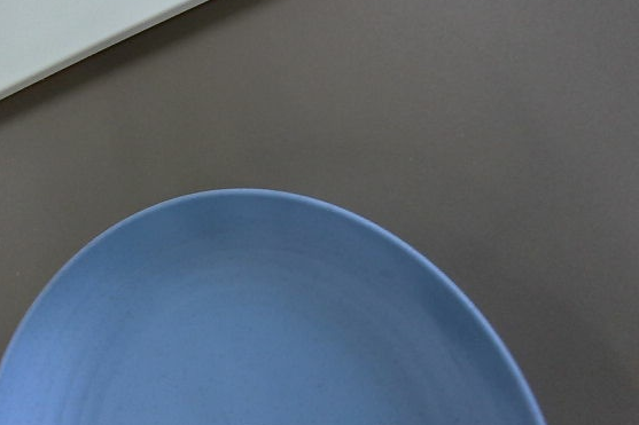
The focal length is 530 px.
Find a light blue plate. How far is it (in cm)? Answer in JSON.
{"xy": [230, 313], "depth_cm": 22.9}
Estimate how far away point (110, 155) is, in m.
0.273
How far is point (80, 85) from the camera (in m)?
0.290
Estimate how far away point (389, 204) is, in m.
0.223
